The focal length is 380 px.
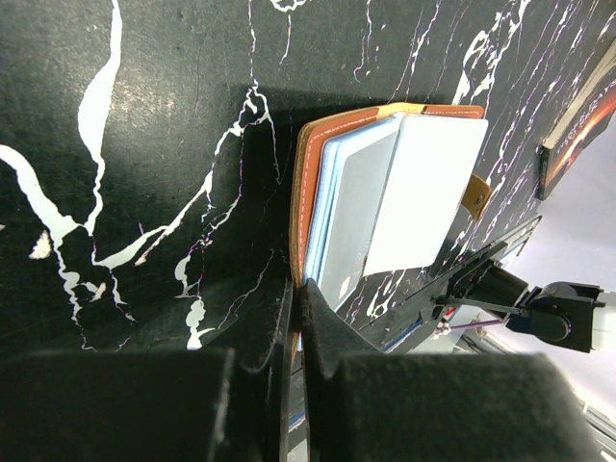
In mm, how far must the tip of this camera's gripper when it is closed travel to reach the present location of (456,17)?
141

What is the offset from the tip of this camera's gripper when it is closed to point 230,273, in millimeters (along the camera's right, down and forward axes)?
(-26, -3, 1)

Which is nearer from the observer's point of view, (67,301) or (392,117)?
(67,301)

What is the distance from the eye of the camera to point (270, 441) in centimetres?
6.7

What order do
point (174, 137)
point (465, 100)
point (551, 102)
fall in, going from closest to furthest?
point (174, 137)
point (465, 100)
point (551, 102)

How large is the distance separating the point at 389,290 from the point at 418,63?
18.2 centimetres

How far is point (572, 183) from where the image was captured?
66.0cm

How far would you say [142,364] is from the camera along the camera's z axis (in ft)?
0.108

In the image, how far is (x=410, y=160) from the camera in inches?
7.03

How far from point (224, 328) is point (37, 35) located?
0.125 meters

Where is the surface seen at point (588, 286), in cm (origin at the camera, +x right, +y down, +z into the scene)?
(36.1, 6.6, 46.8)

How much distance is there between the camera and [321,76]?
13.0cm

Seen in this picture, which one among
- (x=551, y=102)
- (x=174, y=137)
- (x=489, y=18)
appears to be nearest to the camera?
(x=174, y=137)

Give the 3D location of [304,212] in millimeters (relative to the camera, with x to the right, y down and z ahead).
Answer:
(1, -7, 124)

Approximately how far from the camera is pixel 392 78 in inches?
6.31

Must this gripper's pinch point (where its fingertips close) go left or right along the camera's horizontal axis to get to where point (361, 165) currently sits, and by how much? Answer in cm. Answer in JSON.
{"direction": "right", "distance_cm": 2.4}

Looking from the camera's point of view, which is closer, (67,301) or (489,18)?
(67,301)

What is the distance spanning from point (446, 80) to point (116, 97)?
0.167 meters

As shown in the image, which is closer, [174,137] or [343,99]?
[174,137]

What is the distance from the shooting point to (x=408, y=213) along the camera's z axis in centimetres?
20.2

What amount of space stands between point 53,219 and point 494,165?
1.121 feet

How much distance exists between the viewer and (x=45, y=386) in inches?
1.25

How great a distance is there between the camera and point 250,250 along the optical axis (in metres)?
0.151

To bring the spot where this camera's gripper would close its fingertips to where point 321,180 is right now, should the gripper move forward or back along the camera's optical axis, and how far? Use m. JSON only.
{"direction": "back", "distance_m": 0.024}

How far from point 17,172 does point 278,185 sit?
0.269 ft

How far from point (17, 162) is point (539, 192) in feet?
2.186

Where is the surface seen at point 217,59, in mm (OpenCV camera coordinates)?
(-22, -46, 100)
